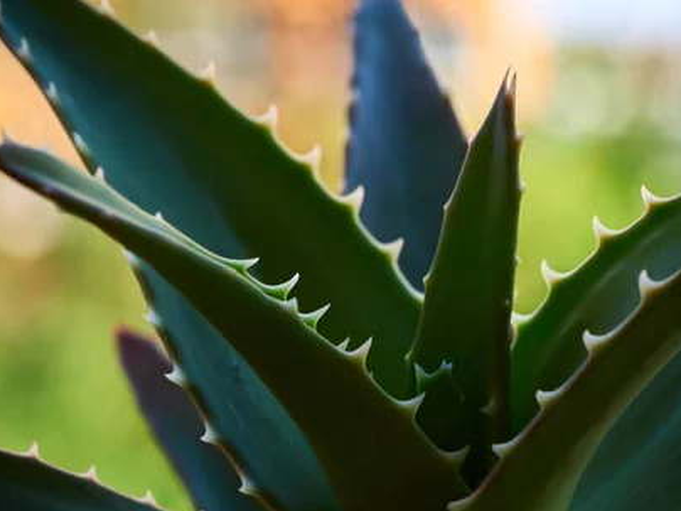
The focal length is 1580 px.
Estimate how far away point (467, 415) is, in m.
0.504
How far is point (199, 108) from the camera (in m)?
0.522
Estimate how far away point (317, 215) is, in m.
0.521
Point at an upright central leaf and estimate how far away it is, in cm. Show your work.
Location: (477, 279)
Opposite edges: (467, 478), (508, 80)
Apparent size = √((508 - 467)² + (478 - 80)²) = 400 px
Physical size ≈ 12.5 cm
Depth = focal length · physical size / apparent size = 1580 · 12.5 / 400 = 49.4 cm
